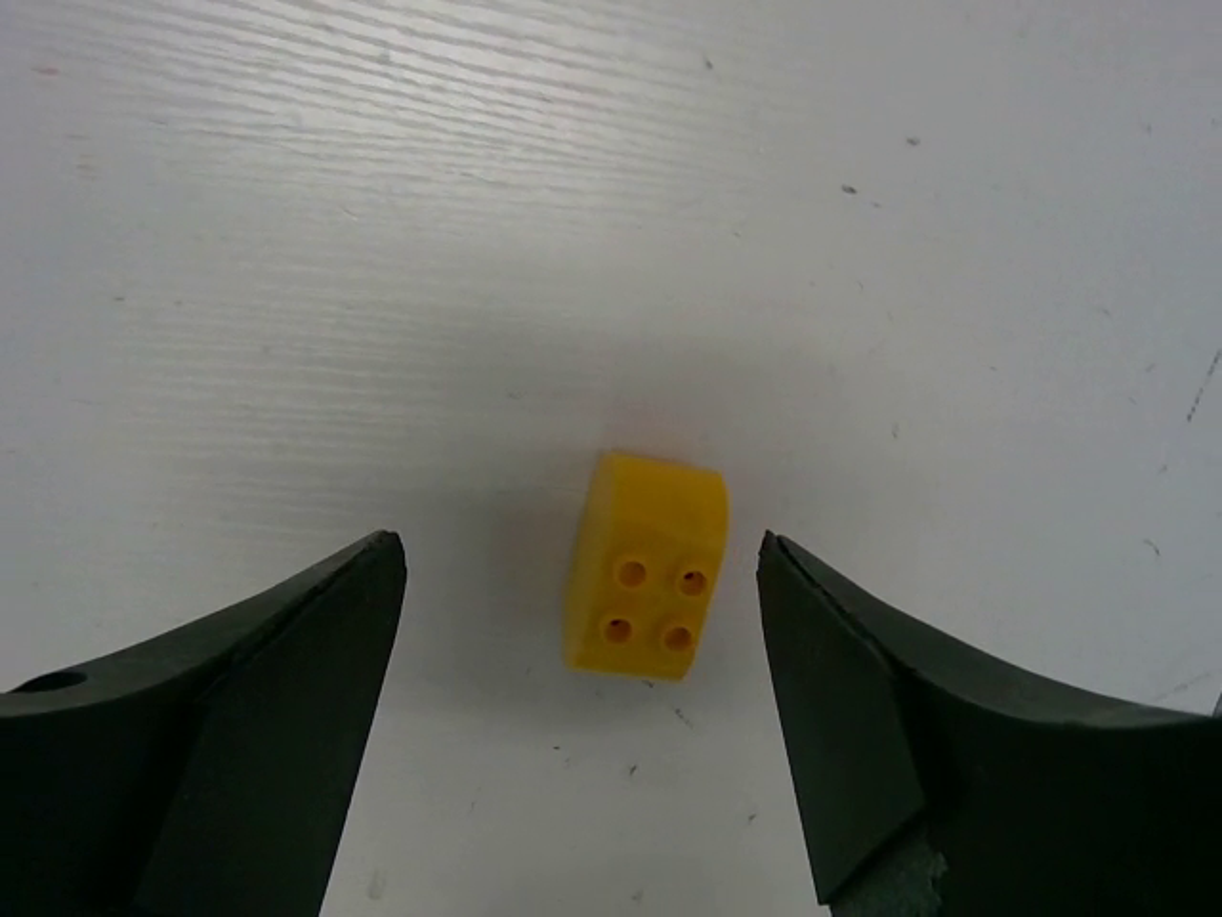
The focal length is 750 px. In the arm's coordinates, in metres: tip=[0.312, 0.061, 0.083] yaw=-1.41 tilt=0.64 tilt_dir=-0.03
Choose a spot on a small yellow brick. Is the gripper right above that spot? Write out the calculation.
Small yellow brick: pixel (655, 524)
Going straight down, the gripper lands at: (555, 462)
Gap right in the image ~ 0.023 m
Gap up in the image ~ -0.008 m
Image right, in the arm's axes = (cos(yaw), sin(yaw)) = (cos(-1.41), sin(-1.41)) = (0.160, -0.987)
Image up, in the arm's axes = (-sin(yaw), cos(yaw)) = (0.987, 0.160)
Move = gap right * image right + gap up * image up = 0.023 * (0.160, -0.987) + (-0.008) * (0.987, 0.160) = (-0.004, -0.024) m
Target = tip + move = (0.312, 0.061) + (-0.004, -0.024) = (0.308, 0.037) m
Length of the move = sqrt((-0.004)**2 + (-0.024)**2) = 0.024 m
Lined up (within 0.02 m)? 0.024 >= 0.02, so no
